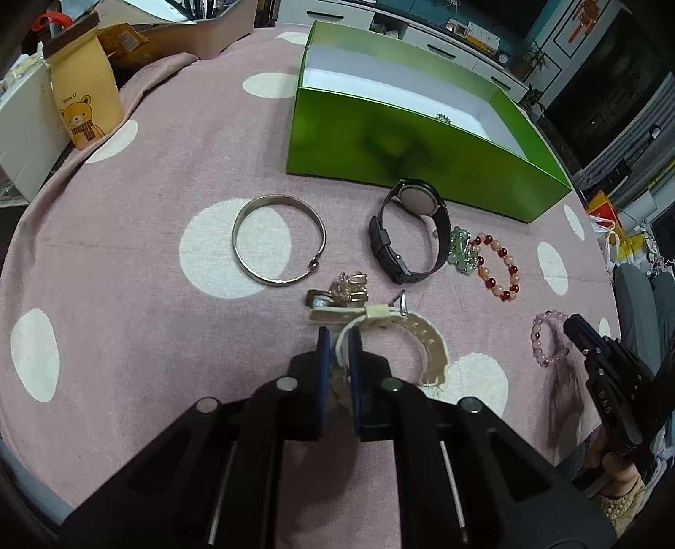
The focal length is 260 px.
(1) Could you estimate how far the spot at 544,183 is from the camera (cm)?
Solution: Roughly 17.5 cm.
(2) Depth of the spot at 239,175 from the viewer (cm)?
Solution: Roughly 17.2 cm.
(3) Camera distance of the spot at 297,479 (cm)?
Solution: Roughly 10.6 cm.
(4) Is the spot at 437,348 nearer to the camera than the spot at 527,377, or the other way round?
Solution: The spot at 437,348.
(5) Guess how far the spot at 339,106 is from the lens. Report lengths in cm.
Solution: Roughly 12.9 cm.
(6) What is the distance between the camera and the spot at 259,68 (cm)?
Solution: Roughly 24.4 cm.
